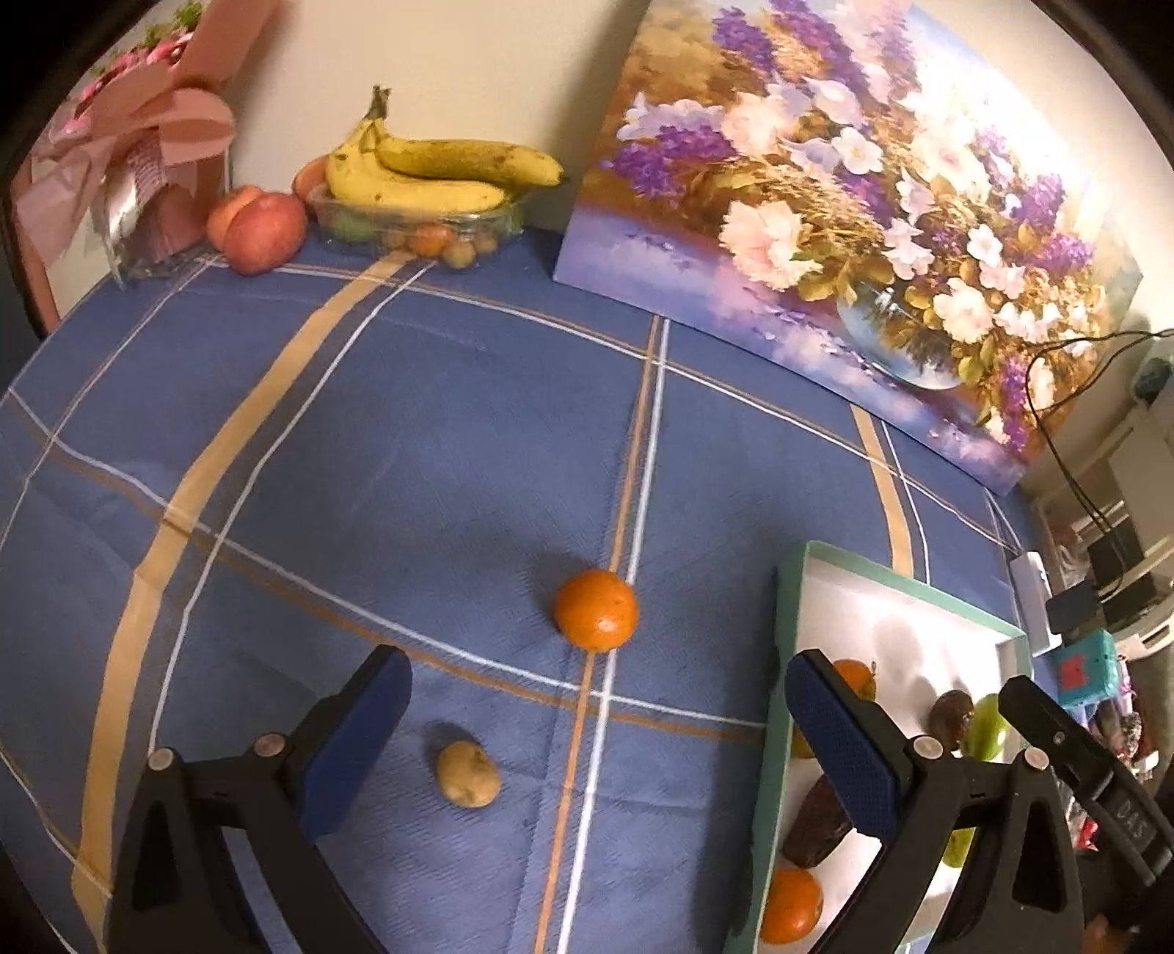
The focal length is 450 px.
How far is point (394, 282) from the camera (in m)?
0.284
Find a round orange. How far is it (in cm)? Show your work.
Location: (596, 614)
Endpoints: (567, 582), (626, 640)
Apparent size = sqrt((626 - 567)^2 + (640 - 582)^2) = 83 px
Physical size ≈ 3.4 cm
Distance = focal length * physical size / apparent size = 450 * 3.4 / 83 = 18.4 cm
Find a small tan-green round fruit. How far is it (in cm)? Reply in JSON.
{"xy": [467, 773], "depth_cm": 14.0}
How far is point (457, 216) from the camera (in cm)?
27.2
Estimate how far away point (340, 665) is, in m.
0.159
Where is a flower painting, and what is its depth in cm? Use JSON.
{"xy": [817, 183], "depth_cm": 23.9}
